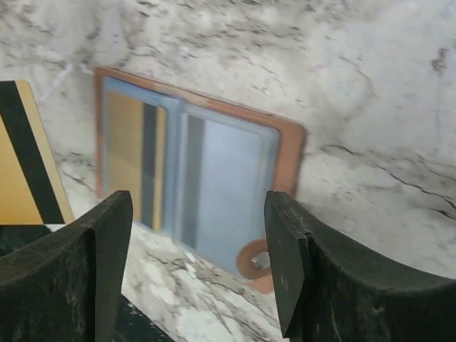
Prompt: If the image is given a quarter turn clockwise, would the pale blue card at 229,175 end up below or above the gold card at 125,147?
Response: Below

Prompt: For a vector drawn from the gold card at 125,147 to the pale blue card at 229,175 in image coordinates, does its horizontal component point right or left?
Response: Right

